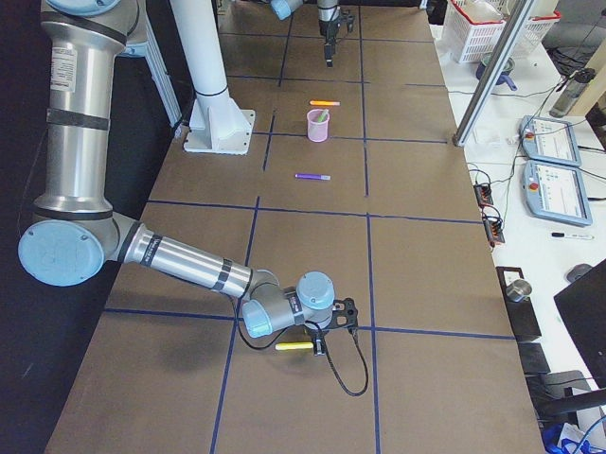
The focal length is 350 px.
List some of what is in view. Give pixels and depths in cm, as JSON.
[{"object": "orange highlighter pen", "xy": [313, 102], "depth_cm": 160.3}, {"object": "black monitor", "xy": [580, 305], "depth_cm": 91.5}, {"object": "pink mesh pen holder", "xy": [318, 132], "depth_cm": 143.9}, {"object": "white tissue paper", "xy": [481, 134], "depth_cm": 162.5}, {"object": "black computer mouse", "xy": [576, 271], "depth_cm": 119.6}, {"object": "steel cup", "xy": [517, 289], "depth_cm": 108.2}]
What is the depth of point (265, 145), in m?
1.445
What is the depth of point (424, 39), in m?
1.938
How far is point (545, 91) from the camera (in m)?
1.827
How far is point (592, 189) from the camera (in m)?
1.441
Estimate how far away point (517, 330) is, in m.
1.028
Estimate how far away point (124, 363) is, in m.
0.953
